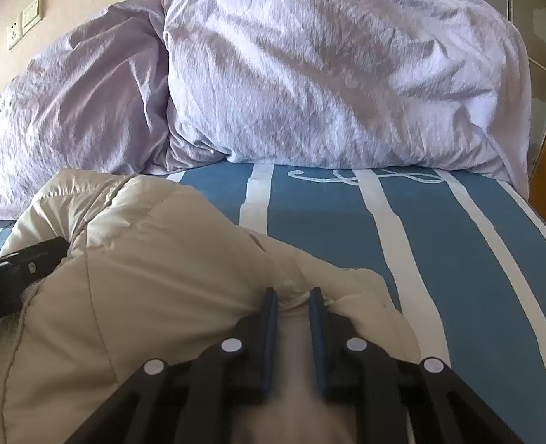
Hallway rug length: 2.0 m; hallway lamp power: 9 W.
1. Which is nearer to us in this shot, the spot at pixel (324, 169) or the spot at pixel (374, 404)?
The spot at pixel (374, 404)
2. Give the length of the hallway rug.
The hallway rug is 2.0 m long.
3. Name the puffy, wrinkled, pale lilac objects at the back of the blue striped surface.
Pillows
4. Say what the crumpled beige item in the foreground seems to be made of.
Thin woven fabric
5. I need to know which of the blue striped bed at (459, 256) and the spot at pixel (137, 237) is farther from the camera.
The blue striped bed at (459, 256)
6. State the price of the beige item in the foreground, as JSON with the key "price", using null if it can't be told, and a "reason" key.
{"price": null, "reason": "The price can't be told from the photo."}
